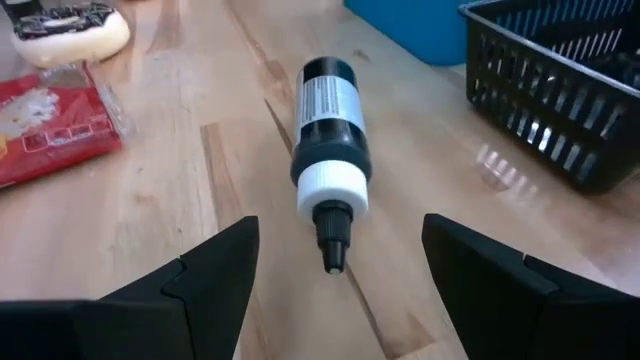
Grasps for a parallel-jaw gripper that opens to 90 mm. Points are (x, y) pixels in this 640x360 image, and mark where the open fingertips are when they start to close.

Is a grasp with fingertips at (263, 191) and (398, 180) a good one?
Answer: Yes

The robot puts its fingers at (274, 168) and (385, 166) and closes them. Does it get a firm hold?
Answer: Yes

